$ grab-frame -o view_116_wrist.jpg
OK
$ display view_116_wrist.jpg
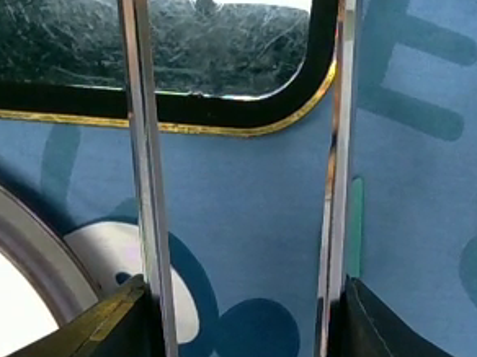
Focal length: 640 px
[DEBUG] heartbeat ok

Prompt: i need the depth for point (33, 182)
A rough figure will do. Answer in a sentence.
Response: Looking through the camera, point (33, 182) is about 9 inches away.

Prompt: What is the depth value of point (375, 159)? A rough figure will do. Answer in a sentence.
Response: Point (375, 159) appears at a camera distance of 9 inches.

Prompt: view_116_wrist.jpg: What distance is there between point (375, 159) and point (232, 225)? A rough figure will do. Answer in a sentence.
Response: In the real scene, point (375, 159) and point (232, 225) are separated by 2 inches, point to point.

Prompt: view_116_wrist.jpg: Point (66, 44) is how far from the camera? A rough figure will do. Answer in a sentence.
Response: From the lens, point (66, 44) is about 9 inches away.

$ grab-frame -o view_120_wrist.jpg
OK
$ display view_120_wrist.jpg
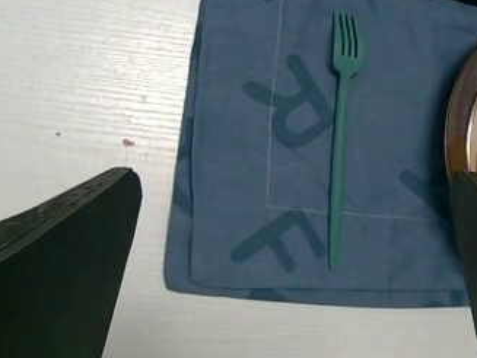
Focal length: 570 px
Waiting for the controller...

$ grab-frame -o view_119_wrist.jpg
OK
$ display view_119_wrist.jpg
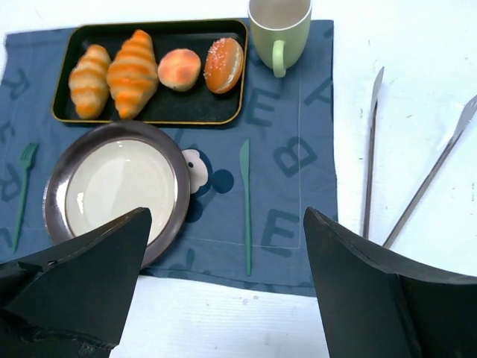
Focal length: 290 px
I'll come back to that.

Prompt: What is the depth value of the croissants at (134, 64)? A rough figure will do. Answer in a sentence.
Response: The estimated depth of the croissants at (134, 64) from the camera is 17 inches.

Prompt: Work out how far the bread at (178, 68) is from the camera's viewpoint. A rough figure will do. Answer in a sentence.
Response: The distance between the camera and the bread at (178, 68) comes out to 17 inches.

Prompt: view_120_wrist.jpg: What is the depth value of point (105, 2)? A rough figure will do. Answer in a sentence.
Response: From where the picture was taken, point (105, 2) is about 15 inches away.

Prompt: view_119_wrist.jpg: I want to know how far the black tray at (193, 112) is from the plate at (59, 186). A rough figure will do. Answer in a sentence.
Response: The distance separating the black tray at (193, 112) and the plate at (59, 186) is roughly 9 inches.

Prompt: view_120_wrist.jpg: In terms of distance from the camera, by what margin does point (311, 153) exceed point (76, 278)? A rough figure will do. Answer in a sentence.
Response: The front-to-back separation from point (76, 278) back to point (311, 153) is 10 inches.

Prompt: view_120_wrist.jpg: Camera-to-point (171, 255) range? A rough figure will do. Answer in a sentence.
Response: Point (171, 255) lies at roughly 15 inches from the camera.

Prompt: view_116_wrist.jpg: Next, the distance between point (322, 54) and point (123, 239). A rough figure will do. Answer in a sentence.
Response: The distance from point (322, 54) to point (123, 239) is 4 inches.

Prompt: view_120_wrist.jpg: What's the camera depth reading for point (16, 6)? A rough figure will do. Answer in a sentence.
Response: From where the picture was taken, point (16, 6) is about 14 inches away.

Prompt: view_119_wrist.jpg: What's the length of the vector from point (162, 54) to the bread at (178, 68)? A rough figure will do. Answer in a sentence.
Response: The straight-line distance between point (162, 54) and the bread at (178, 68) is 3 inches.

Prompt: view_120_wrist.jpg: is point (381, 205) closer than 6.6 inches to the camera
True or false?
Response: False.

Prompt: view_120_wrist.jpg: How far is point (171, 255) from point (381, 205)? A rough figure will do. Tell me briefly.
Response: Straight-line distance, point (171, 255) to point (381, 205): 6 inches.

